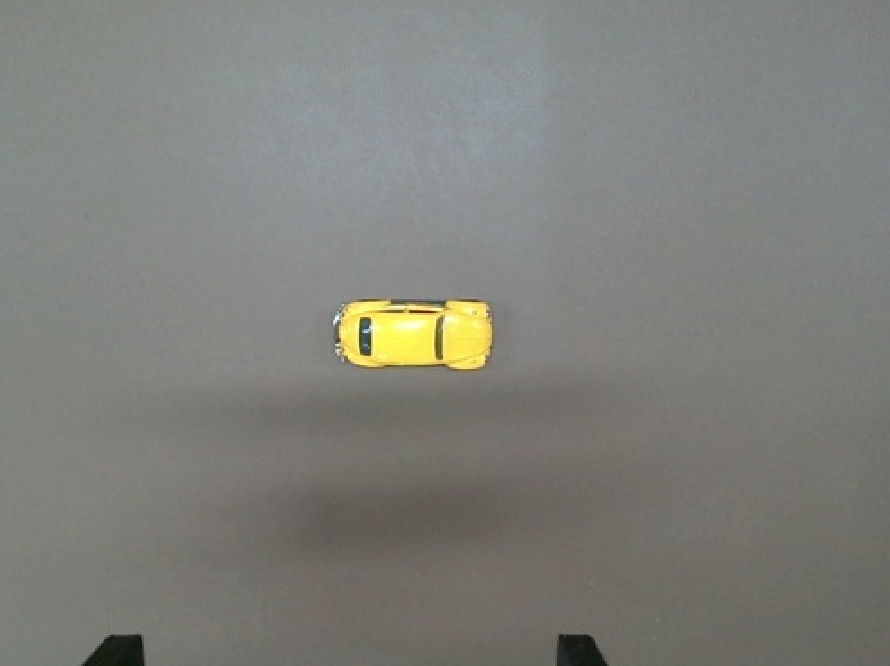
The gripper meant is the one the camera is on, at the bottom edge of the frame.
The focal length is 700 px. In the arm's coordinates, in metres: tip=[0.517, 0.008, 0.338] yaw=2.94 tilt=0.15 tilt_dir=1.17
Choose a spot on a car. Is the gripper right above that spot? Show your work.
Car: pixel (381, 333)
Going straight down, the gripper lands at: (395, 367)
Error right in the image ~ -0.009 m
Error up in the image ~ 0.025 m
Image right, in the arm's axes = (cos(yaw), sin(yaw)) = (cos(2.94), sin(2.94)) = (-0.980, 0.200)
Image up, in the arm's axes = (-sin(yaw), cos(yaw)) = (-0.200, -0.980)
Move = error right * image right + error up * image up = -0.009 * (-0.980, 0.200) + 0.025 * (-0.200, -0.980) = (0.004, -0.026) m
Goal = tip + move = (0.517, 0.008) + (0.004, -0.026) = (0.521, -0.018) m
Distance to move = sqrt(0.004**2 + (-0.026)**2) = 0.026 m
Lined up (within 0.02 m)? 0.026 >= 0.02, so no
